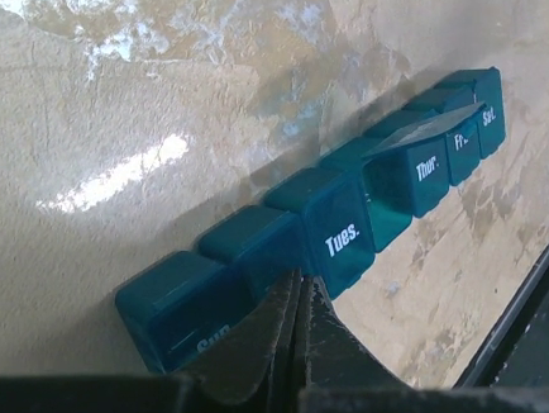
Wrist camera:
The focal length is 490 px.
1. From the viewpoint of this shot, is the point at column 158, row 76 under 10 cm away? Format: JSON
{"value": false}
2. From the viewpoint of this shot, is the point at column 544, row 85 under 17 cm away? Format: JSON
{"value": false}
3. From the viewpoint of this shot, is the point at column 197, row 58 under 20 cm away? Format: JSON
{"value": true}
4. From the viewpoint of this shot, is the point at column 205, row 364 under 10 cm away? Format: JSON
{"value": true}
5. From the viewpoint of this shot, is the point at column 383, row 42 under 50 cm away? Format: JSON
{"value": true}
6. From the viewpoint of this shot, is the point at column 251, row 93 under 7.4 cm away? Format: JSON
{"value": false}
